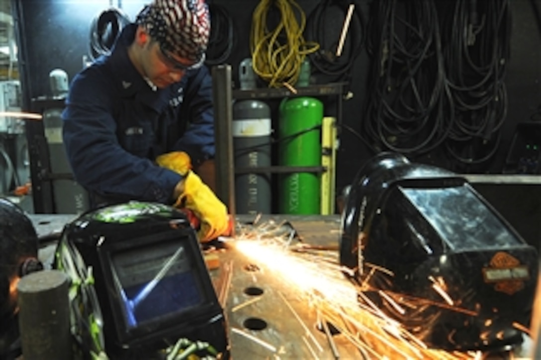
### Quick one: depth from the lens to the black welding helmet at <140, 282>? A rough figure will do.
I'd estimate 84 cm.

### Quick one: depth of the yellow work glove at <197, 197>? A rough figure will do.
I'd estimate 128 cm.

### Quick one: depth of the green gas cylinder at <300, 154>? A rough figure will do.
I'd estimate 271 cm.

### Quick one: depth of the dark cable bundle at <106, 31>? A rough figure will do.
I'd estimate 227 cm.

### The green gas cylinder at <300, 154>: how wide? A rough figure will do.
24 cm, roughly.

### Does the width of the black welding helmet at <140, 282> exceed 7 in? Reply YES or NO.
YES.

